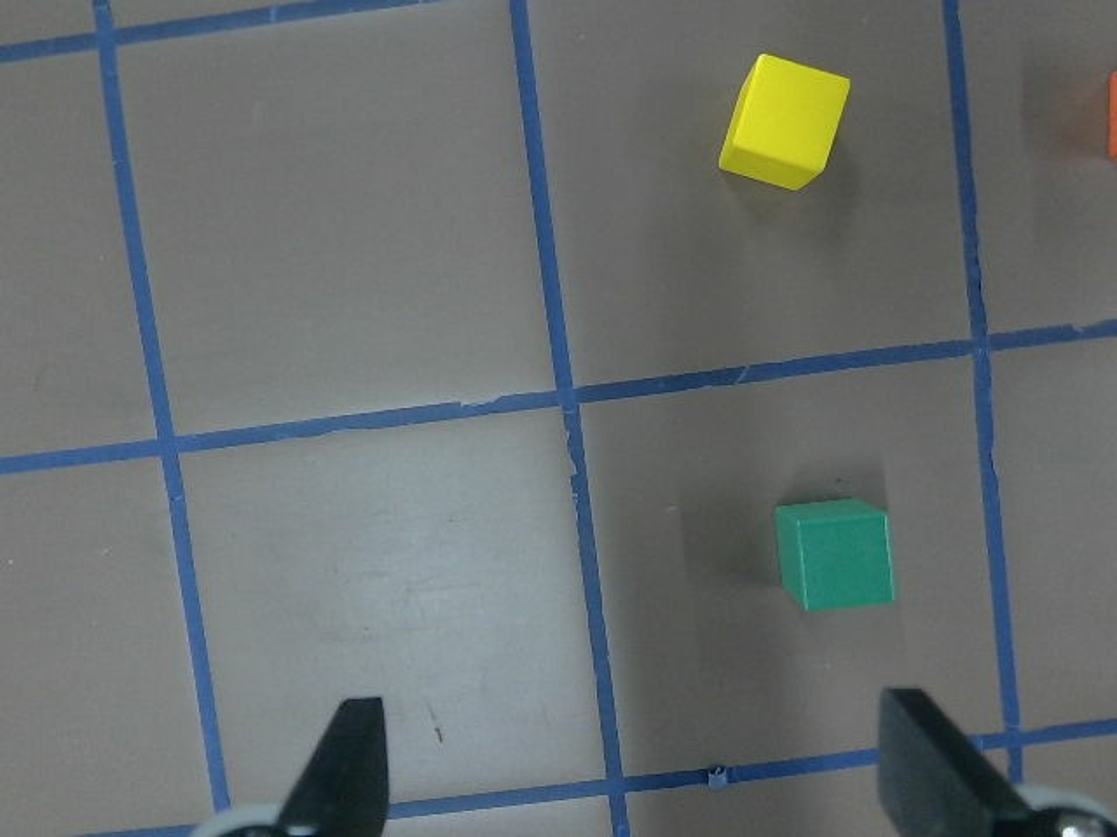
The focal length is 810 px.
The camera is separated from the yellow block at pixel x=789, y=103 by 41.6 centimetres.
The physical width of the yellow block at pixel x=789, y=103 comes out to 5.3 centimetres.
As the crow flies, the green block at pixel x=835, y=550 to the yellow block at pixel x=789, y=103 is 23.4 centimetres.
